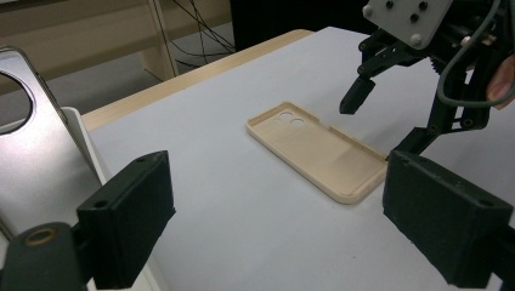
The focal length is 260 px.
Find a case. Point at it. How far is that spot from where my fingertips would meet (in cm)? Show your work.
Where the fingertips would meet: pixel (279, 163), depth ≈ 11.4 cm
Case: pixel (316, 148), depth ≈ 31.4 cm
Ahead = object depth − fingertip depth = 31.4 − 11.4 = 20.0 cm
Right of the fingertips ≈ 6.1 cm
Down from the fingertips ≈ -0.4 cm
Distance = √(ahead² + right² + down²) = √(20.0² + 6.1² + (-0.4)²) = 20.9 cm
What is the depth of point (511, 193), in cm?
25.0
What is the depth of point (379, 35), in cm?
23.6
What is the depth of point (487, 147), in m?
0.298
